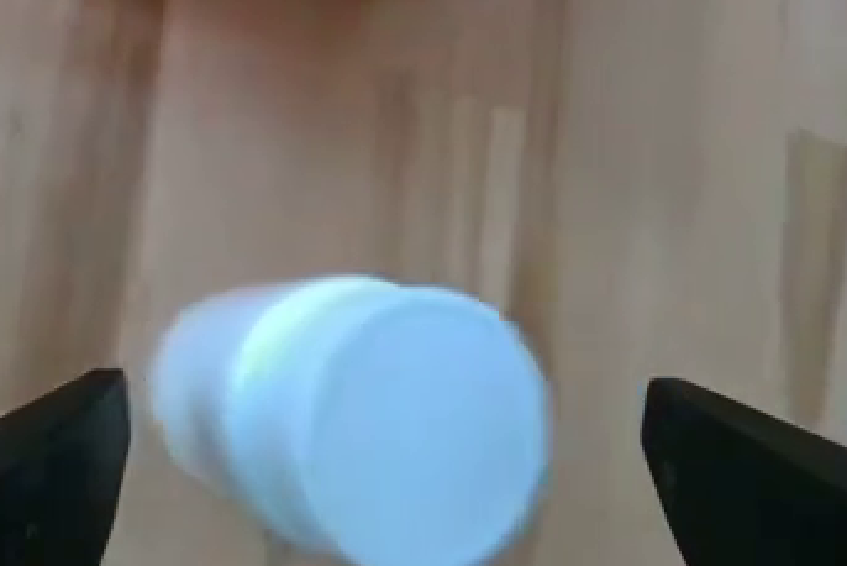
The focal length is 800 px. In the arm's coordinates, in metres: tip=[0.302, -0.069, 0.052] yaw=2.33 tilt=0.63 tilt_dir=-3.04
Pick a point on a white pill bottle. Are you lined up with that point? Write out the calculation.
White pill bottle: at (359, 421)
Spot straight below the gripper: (400, 419)
Offset right in the picture ≈ -0.011 m
Offset up in the picture ≈ 0.000 m
Picture right, in the arm's axes = (cos(yaw), sin(yaw)) = (cos(2.33), sin(2.33)) = (-0.688, 0.725)
Picture up, in the arm's axes = (-sin(yaw), cos(yaw)) = (-0.725, -0.688)
Move = offset right · picture right + offset up · picture up = -0.011 · (-0.688, 0.725) + 0.000 · (-0.725, -0.688) = (0.008, -0.008) m
New position = tip + move = (0.302, -0.069) + (0.008, -0.008) = (0.310, -0.077) m
Length of the move = √(0.008² + (-0.008)²) = 0.011 m
Lined up (within 0.02 m)? 0.011 < 0.02, so yes
